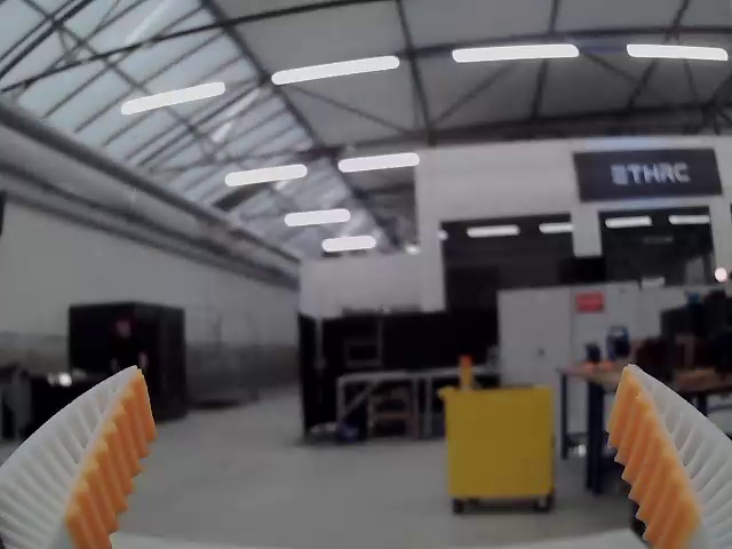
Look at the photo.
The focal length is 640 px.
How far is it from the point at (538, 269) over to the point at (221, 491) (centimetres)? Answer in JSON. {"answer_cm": 451}
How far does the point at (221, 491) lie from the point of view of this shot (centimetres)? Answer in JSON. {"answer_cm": 503}
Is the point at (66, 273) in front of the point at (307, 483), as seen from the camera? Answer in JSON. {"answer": false}
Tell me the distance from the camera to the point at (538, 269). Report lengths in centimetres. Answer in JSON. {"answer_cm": 740}
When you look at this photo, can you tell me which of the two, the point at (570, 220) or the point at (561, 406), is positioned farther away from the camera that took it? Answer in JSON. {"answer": "point at (570, 220)"}
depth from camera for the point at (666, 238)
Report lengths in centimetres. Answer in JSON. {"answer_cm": 695}
